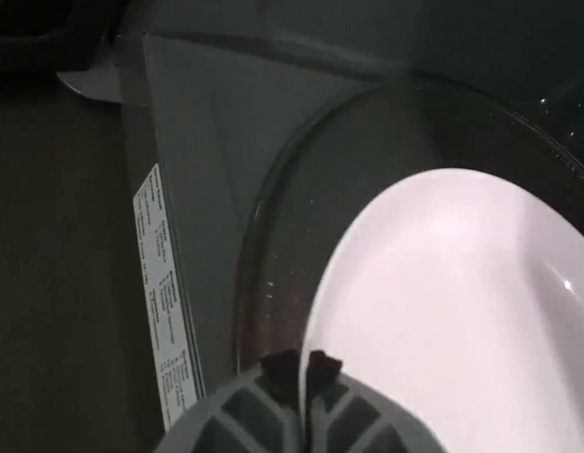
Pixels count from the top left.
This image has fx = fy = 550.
Could you estimate how far the plate at (507, 374) is from the camera? Answer in a sentence. -> In this image, the depth of the plate at (507, 374) is roughly 19.4 cm.
depth from camera for pixel (482, 262)
Tell me briefly. -> The camera's distance to pixel (482, 262) comes out to 20.5 cm.
What's the distance to pixel (295, 426) from the camera position? Tell me briefly. -> Pixel (295, 426) is at a depth of 10.0 cm.
In the actual world, pixel (482, 262) is how far from the plate at (507, 374)? Tell me briefly. -> From pixel (482, 262) to the plate at (507, 374) it is 4.2 cm.
distance camera pixel (560, 1)
Tell me briefly. -> Pixel (560, 1) sits 26.1 cm from the camera.
In this picture, how far from the camera is pixel (309, 187)? Tell me briefly. -> The depth of pixel (309, 187) is 19.2 cm.
